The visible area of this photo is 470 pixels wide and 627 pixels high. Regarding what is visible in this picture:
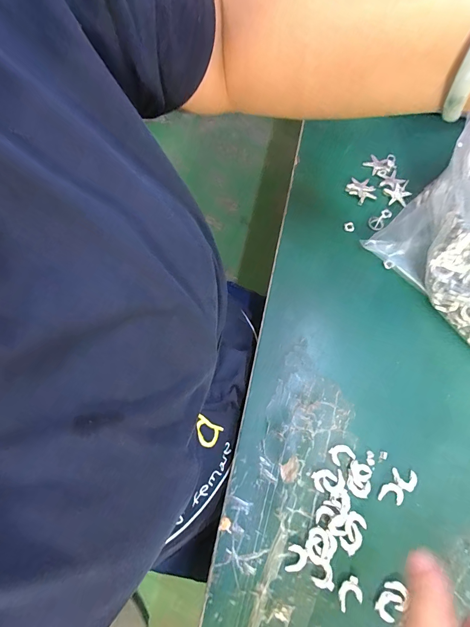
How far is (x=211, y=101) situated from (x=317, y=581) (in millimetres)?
395

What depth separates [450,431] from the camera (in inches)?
10.75

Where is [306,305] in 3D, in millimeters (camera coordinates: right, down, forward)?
(72, -8, 316)

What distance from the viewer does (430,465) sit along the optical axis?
10.38 inches

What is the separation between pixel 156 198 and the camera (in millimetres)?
182

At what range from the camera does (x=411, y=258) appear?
32.6cm

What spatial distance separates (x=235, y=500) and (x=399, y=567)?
0.135 meters

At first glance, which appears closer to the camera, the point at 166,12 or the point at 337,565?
the point at 166,12

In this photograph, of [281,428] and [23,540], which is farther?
[281,428]

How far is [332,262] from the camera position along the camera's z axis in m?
0.332

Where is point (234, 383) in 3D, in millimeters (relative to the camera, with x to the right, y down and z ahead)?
(0, 64, 283)

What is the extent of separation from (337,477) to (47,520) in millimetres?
218

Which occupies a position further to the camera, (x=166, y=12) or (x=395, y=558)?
(x=395, y=558)

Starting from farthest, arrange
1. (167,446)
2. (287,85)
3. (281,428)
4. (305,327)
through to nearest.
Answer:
(305,327)
(281,428)
(287,85)
(167,446)

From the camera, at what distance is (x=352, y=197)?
0.350m

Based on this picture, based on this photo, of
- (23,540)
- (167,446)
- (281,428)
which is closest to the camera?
(23,540)

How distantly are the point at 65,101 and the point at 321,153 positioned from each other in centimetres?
30.0

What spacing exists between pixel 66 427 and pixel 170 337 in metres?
0.066

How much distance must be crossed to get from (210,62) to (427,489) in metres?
0.378

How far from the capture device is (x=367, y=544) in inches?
9.71

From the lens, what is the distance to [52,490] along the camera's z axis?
0.430 ft

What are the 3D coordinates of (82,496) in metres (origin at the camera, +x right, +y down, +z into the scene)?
(-0.067, 0.080, 0.136)

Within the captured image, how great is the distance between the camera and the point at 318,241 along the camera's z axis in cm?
34.1
